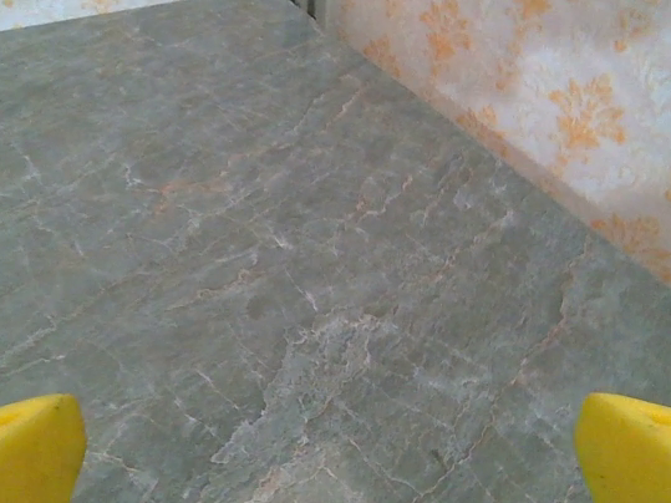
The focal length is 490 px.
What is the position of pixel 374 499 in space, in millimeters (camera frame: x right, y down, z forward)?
(14, 93, 185)

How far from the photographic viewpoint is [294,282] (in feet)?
0.82

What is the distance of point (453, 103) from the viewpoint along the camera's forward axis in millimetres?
413

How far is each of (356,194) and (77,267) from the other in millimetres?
159

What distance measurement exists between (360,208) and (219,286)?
0.10 m

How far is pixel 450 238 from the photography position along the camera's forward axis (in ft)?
0.91

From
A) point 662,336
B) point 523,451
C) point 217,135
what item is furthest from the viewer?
point 217,135

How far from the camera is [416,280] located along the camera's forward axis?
25.6 centimetres

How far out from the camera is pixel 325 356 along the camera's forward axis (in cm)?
22.3

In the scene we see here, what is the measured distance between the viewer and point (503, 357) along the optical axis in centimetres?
23.0

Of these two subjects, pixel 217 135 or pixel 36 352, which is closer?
pixel 36 352

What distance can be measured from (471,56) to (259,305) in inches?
10.65

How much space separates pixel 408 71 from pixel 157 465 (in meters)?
0.38

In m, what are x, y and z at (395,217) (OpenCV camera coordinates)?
(0.035, -0.020, 0.287)

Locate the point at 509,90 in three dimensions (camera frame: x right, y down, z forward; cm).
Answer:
(13.0, -12.0, 35.9)

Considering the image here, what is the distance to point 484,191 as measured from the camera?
30.9 cm

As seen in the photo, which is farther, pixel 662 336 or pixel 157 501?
pixel 662 336

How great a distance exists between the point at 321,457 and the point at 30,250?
18.3 centimetres

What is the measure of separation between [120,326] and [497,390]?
6.85 inches

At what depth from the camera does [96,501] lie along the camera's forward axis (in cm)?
17.8

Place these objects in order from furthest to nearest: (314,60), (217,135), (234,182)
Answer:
(314,60)
(217,135)
(234,182)

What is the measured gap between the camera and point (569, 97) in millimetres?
321
